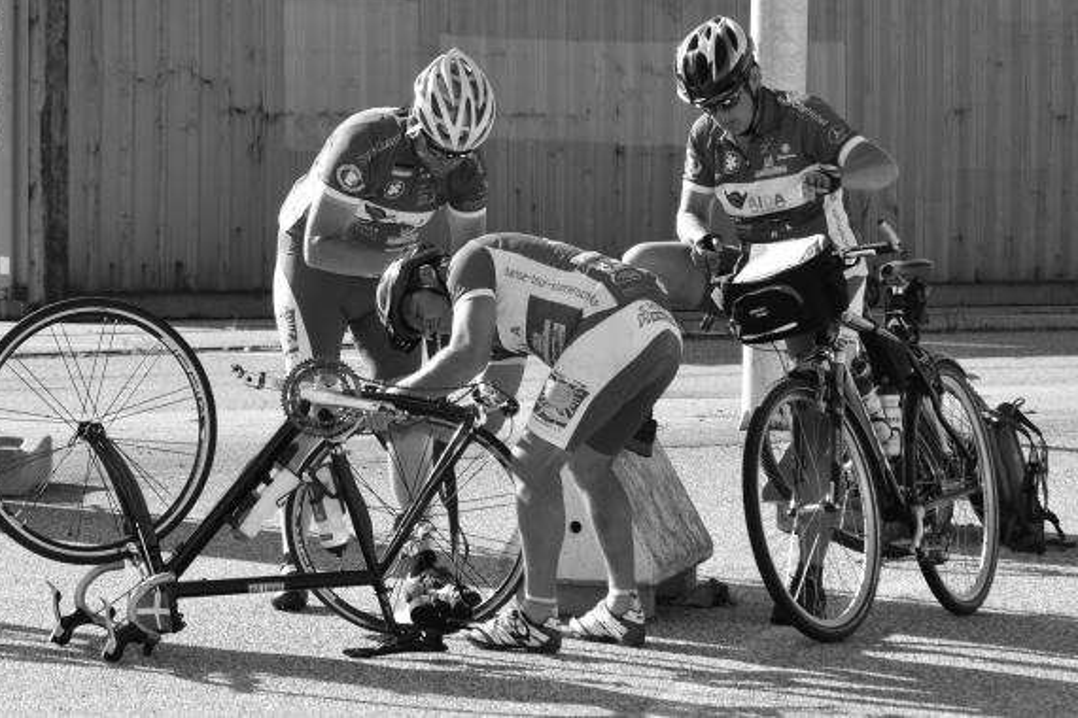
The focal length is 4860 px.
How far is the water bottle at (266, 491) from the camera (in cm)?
1353.1
